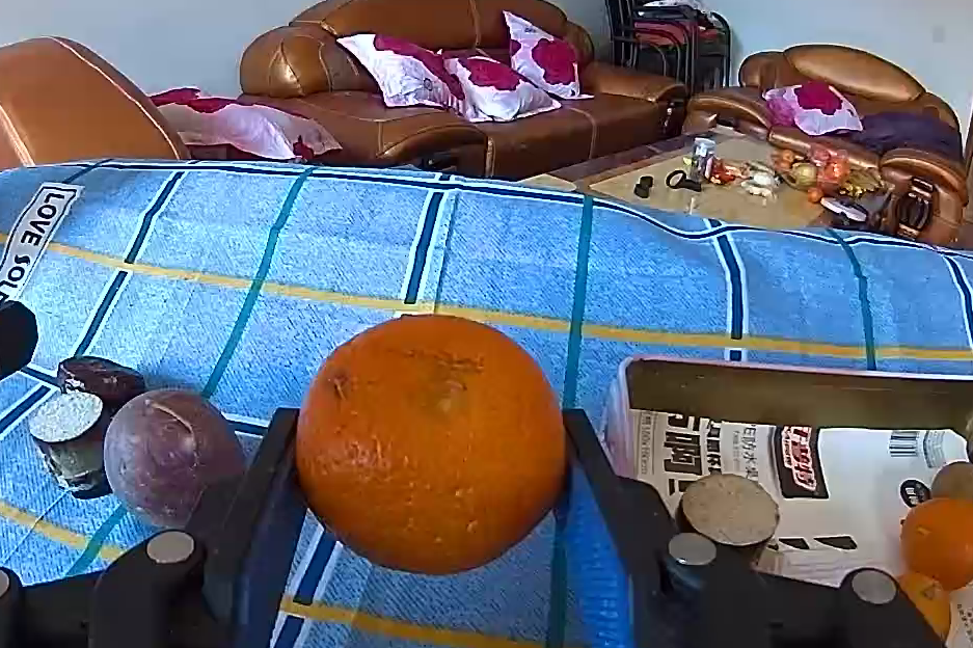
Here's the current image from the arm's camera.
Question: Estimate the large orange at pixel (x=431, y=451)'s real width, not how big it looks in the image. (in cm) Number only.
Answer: 4.4

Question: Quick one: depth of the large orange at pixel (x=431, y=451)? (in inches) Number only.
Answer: 3.6

